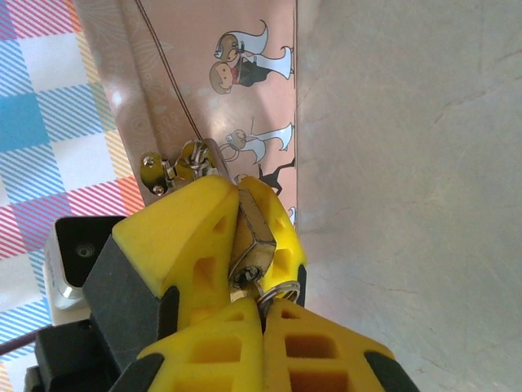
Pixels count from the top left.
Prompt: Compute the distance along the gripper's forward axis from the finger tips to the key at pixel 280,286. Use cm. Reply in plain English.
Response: I'd say 1.5 cm.

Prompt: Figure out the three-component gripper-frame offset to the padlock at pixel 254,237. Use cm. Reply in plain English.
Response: Looks like 0.2 cm to the left, 2.0 cm up and 1.2 cm forward.

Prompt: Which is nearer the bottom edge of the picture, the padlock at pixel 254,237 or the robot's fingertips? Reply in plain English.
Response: The robot's fingertips are nearer the bottom of the picture than the padlock at pixel 254,237.

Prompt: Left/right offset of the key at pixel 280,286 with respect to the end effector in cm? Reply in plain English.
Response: About 0.6 cm to the right.

